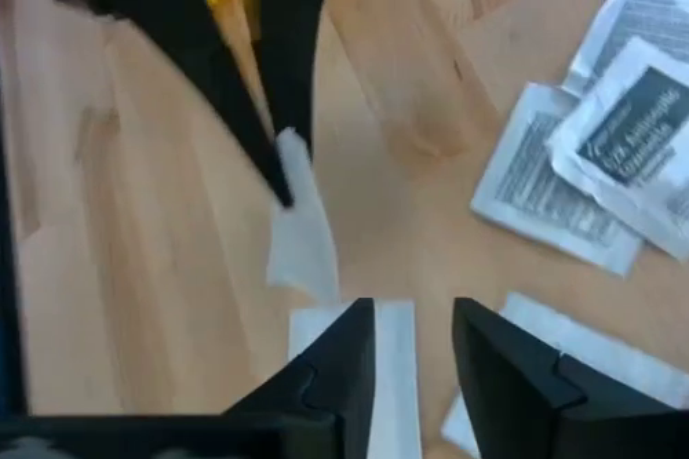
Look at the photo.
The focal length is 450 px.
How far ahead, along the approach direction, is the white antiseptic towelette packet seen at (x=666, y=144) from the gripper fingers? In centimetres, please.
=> 4.6
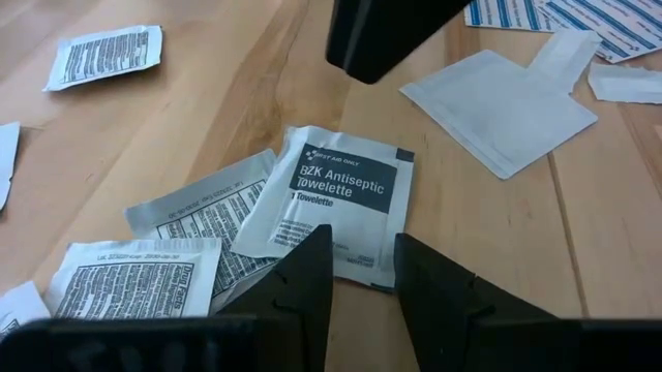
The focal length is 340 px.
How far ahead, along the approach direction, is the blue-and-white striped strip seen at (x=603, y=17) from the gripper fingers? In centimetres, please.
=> 10.7
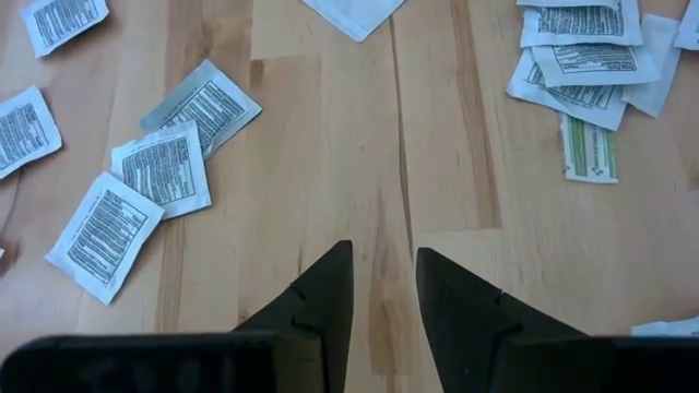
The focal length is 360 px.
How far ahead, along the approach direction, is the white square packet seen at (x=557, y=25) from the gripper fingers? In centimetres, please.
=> 11.1
